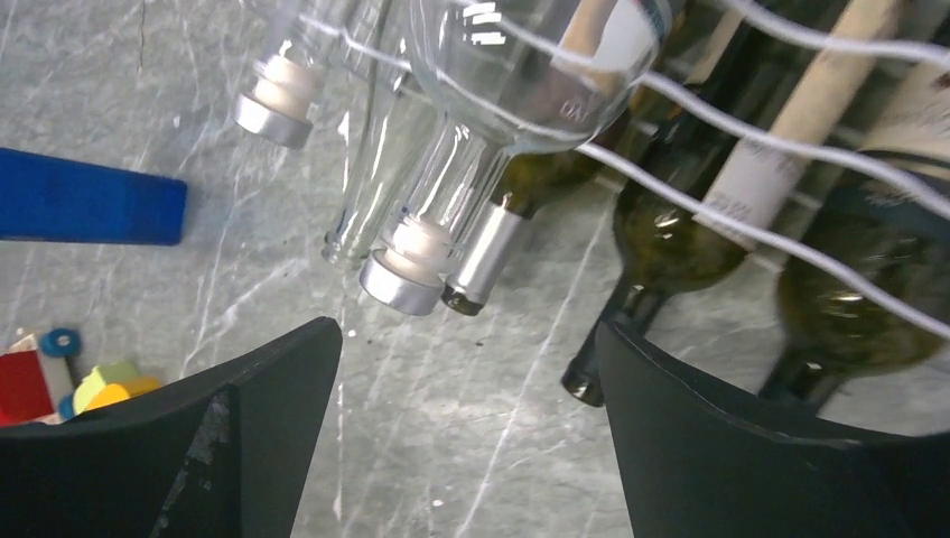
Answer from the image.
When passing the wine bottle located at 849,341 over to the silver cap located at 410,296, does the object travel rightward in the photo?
no

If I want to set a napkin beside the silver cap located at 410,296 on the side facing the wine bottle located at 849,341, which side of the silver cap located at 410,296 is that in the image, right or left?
right

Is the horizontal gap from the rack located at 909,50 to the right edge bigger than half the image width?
no

